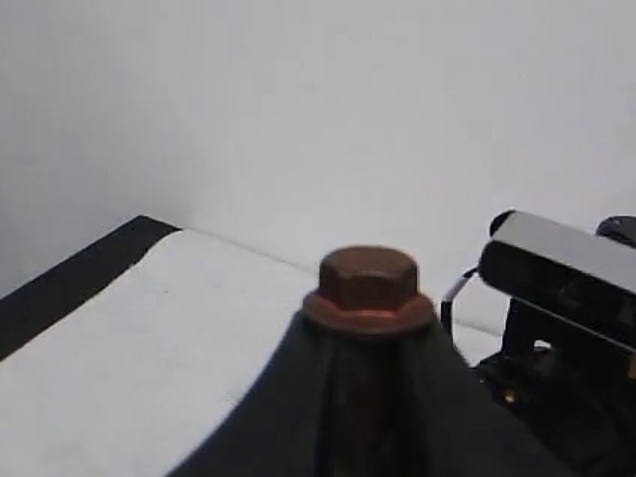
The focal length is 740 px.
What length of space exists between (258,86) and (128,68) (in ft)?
0.48

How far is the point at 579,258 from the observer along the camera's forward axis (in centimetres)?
23.5

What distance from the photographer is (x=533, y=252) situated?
0.24 meters

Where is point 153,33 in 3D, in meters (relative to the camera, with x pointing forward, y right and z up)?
(0.734, -0.165, 0.205)

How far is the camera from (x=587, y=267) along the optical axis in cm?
23.3

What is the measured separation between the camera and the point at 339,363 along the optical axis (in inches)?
4.10

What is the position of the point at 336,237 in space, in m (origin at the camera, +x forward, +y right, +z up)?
(0.783, 0.020, 0.001)

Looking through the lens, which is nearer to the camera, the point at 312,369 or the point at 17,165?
the point at 312,369

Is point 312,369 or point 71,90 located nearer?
point 312,369

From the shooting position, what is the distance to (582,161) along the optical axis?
64.3cm

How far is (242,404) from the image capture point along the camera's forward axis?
8.9 centimetres

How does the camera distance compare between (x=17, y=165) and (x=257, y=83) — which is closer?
(x=257, y=83)

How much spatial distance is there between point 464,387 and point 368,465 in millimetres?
24

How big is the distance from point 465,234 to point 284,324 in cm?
19.9

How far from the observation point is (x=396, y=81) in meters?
0.67

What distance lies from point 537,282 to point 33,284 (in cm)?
60.5

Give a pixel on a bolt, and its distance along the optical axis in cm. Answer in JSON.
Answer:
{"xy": [369, 288], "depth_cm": 10.8}

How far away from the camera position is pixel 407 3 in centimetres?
62.9
